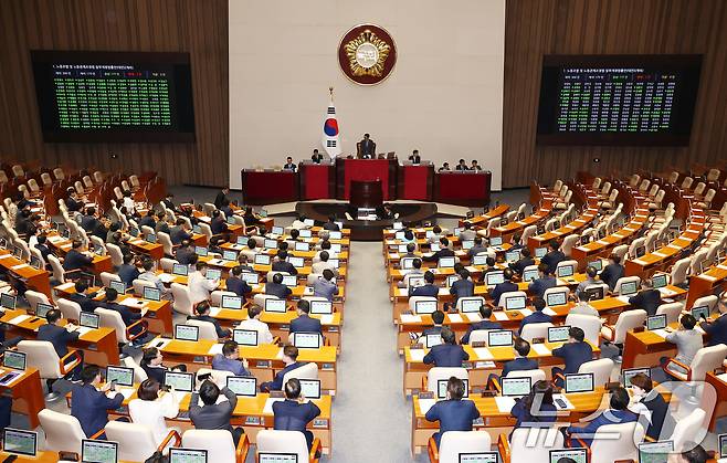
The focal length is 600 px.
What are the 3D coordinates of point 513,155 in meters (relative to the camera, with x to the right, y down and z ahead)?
(5.79, -2.95, 23.09)

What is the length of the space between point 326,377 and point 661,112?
18676 mm

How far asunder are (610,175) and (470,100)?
246 inches

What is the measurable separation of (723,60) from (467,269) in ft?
52.7

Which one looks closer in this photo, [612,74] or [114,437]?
[114,437]

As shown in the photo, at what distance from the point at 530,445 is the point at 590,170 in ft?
64.2

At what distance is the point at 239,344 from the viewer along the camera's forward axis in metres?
8.62

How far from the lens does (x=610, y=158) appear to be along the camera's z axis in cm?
2339

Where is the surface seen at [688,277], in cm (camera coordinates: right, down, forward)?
(655, 93, 1202)

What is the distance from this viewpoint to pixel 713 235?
47.9ft

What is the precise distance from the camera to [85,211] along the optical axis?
16094 mm

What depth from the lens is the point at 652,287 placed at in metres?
10.9

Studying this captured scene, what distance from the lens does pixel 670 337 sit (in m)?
8.43

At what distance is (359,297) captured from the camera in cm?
1282

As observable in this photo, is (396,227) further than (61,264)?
Yes

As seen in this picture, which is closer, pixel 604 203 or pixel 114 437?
pixel 114 437

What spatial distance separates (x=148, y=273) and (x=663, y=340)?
8.69 meters

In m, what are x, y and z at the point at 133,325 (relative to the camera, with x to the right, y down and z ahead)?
(-3.70, 1.51, 9.58)

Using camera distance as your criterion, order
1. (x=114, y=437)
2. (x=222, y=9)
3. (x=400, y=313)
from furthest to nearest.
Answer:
(x=222, y=9) → (x=400, y=313) → (x=114, y=437)

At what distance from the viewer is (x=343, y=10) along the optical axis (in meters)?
21.0

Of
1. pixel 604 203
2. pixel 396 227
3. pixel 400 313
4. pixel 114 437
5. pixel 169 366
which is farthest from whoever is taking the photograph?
pixel 604 203

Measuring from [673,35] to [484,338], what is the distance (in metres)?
18.7

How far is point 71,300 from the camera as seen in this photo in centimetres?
970
